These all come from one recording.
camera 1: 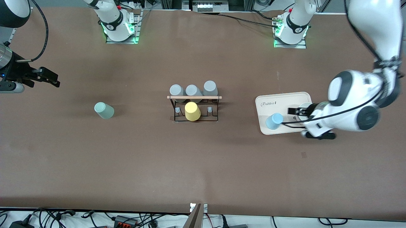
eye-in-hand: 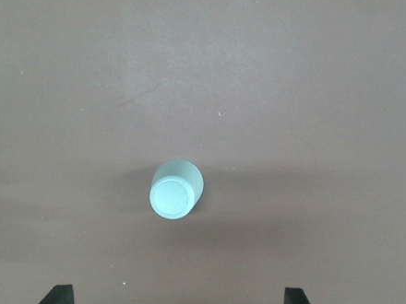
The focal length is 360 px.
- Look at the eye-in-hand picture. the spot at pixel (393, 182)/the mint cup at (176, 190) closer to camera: The mint cup at (176, 190)
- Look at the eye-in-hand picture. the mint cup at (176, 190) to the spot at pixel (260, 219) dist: 156mm
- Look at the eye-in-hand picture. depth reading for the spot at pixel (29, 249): 543mm
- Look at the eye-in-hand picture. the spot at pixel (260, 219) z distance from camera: 530mm
